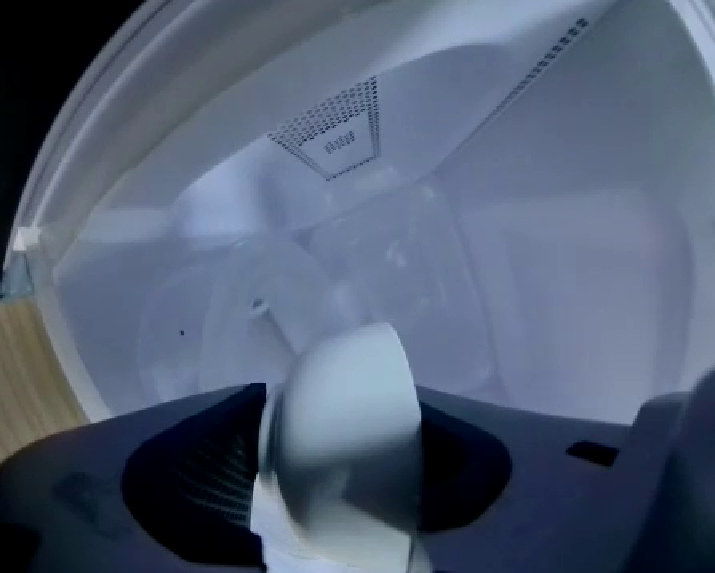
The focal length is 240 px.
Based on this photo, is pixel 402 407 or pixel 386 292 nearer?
pixel 402 407

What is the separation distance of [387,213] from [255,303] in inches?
7.29

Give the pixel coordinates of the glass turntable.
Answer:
(274, 324)

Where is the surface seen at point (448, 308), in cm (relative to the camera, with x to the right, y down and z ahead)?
(10.9, 2.6, 29.0)

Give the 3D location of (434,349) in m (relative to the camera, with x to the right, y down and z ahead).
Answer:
(0.097, 0.079, 0.303)

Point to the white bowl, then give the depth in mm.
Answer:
(349, 434), 63 mm

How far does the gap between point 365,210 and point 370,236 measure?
30 mm

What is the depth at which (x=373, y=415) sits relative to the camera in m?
0.07

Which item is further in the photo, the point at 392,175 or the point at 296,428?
the point at 392,175

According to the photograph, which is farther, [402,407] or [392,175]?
[392,175]

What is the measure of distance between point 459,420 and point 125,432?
8.3 cm

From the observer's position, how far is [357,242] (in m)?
0.28

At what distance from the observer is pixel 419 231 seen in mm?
274

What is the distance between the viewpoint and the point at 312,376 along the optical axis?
72 millimetres

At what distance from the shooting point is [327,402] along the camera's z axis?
0.07 metres

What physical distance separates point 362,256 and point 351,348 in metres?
0.22

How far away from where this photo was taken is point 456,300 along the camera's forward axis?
0.29 m

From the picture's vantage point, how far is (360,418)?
0.216ft

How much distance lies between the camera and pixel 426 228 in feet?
0.89
